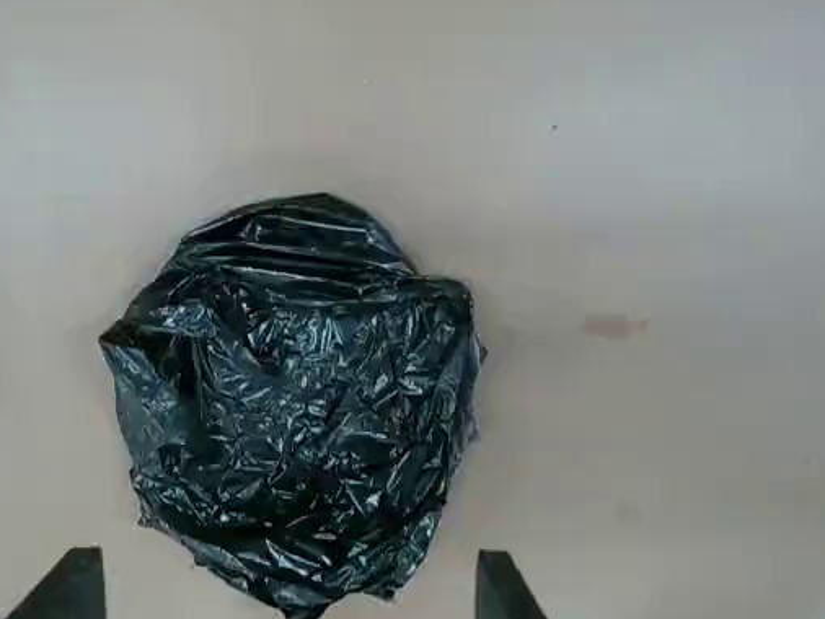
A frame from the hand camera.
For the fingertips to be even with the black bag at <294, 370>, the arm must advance 17.0 in.
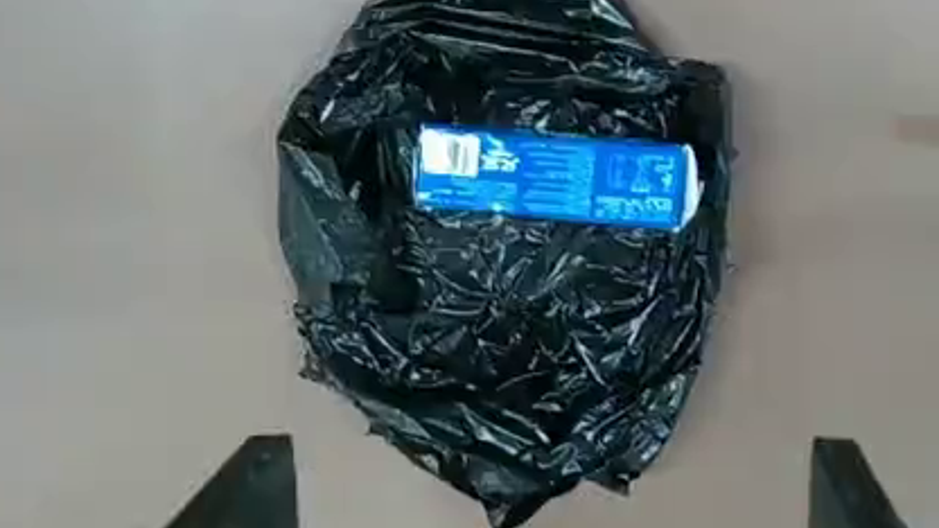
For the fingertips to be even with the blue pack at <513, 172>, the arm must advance 16.4 in.
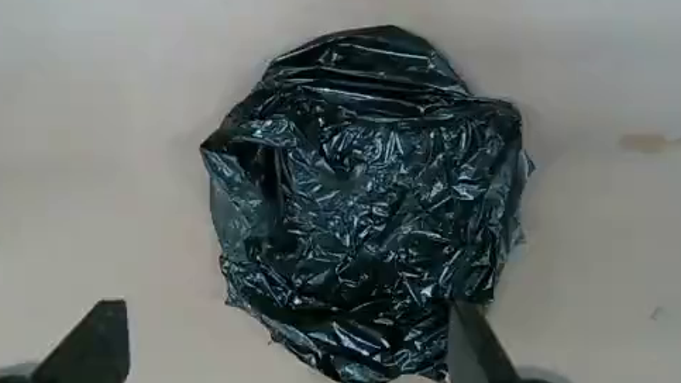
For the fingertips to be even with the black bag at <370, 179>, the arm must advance 16.9 in.
